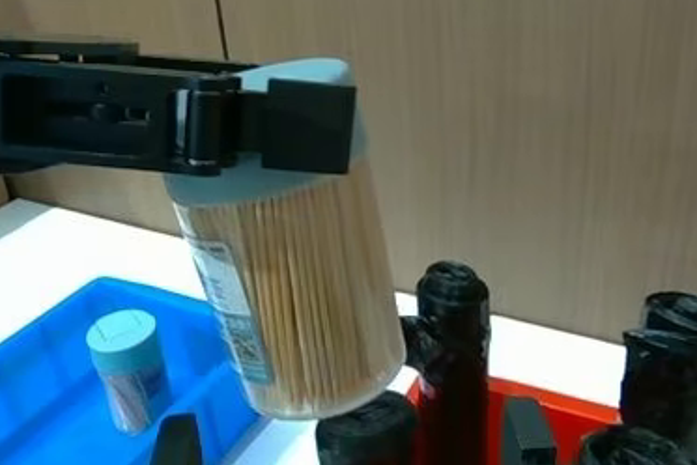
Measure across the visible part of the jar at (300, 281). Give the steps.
Real size ≈ 4.4 cm
Endpoints: (214, 306), (386, 257)
Size in pixels = √((386 - 214)² + (306 - 257)²) = 179 px
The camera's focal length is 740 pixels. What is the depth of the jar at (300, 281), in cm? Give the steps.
Depth = focal length × real size / size in pixels = 740 × 4.4 / 179 = 18.2 cm
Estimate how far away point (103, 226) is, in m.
0.866
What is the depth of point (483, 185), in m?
0.603
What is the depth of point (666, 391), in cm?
35.5
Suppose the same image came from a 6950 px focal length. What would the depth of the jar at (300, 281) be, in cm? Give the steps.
Depth = focal length × real size / size in pixels = 6950 × 4.4 / 179 = 170.8 cm
